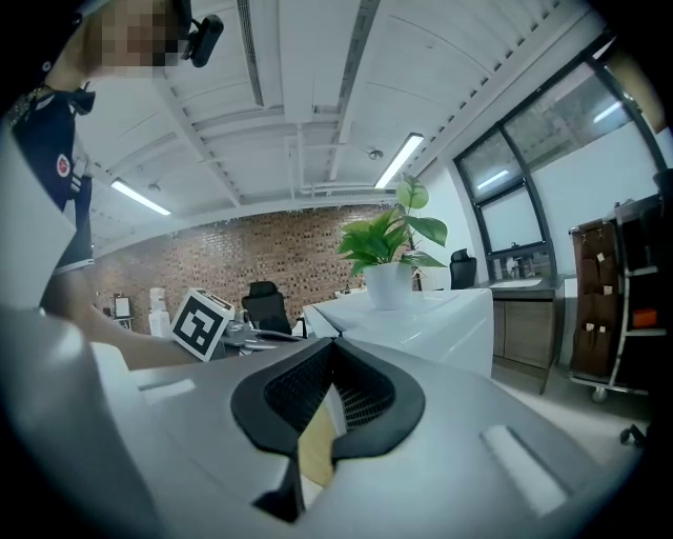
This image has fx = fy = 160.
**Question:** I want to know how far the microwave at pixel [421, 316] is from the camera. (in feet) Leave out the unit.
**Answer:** 0.7

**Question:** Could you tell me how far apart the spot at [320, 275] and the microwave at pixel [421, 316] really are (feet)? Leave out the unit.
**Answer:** 8.9

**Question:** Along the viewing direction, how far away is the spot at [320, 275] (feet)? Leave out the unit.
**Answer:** 9.5

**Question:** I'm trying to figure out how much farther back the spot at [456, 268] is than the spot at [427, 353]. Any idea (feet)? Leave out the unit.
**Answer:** 6.3

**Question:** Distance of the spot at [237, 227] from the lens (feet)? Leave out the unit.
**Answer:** 9.0

